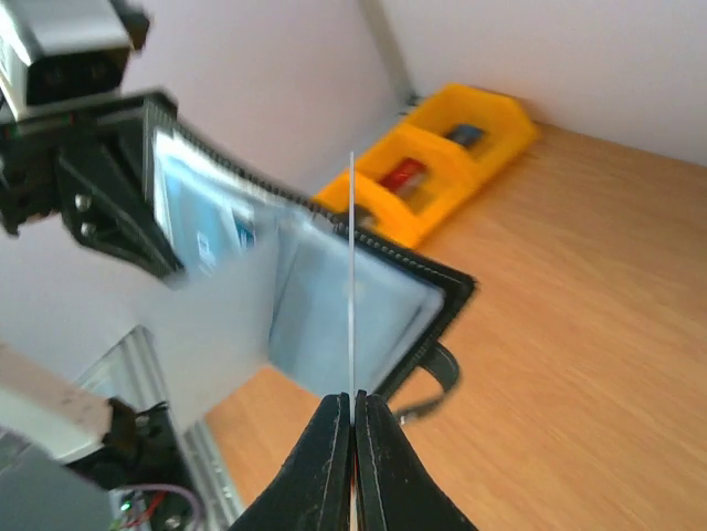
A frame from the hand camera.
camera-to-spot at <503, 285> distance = 56.0 cm
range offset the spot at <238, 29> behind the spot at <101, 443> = 20.4 cm
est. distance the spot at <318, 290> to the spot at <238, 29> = 67.5 cm
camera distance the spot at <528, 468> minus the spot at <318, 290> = 25.8 cm
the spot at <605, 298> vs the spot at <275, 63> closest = the spot at <605, 298>
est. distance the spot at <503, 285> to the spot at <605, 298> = 11.7 cm
